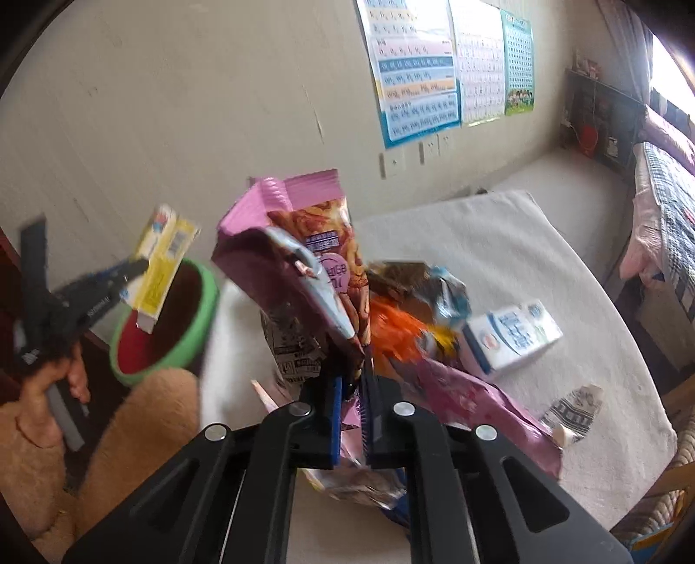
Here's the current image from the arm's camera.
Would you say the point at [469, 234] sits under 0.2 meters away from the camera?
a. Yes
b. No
b.
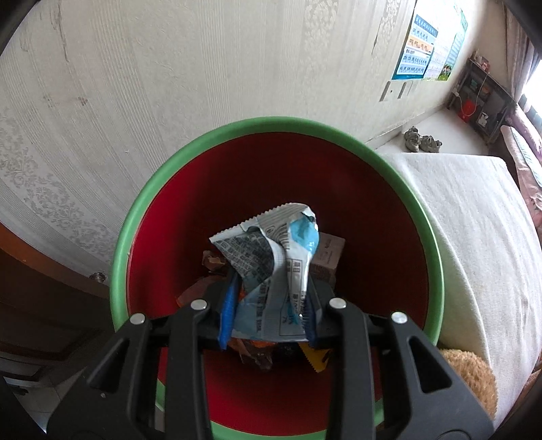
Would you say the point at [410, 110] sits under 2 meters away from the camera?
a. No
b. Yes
b.
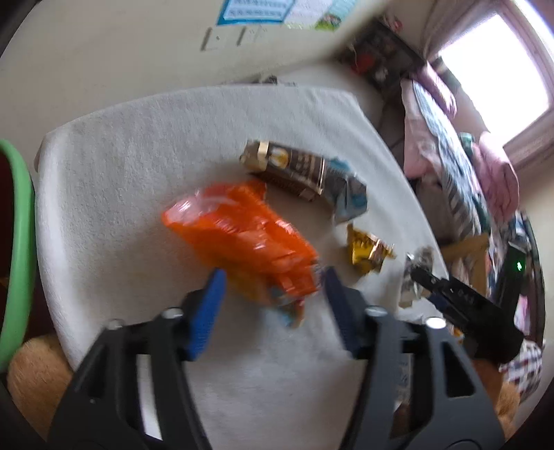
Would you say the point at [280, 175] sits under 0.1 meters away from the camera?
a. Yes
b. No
b.
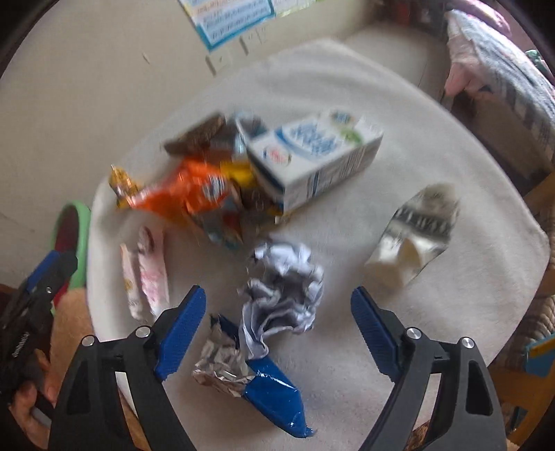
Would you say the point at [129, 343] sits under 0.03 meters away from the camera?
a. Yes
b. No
b.
